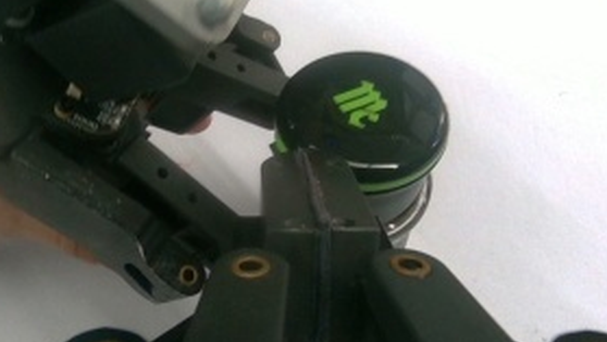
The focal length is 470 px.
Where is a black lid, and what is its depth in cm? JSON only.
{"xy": [362, 112], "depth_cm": 11.1}
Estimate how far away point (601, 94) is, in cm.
23.3
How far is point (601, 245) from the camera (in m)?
0.192
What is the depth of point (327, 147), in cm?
10.9
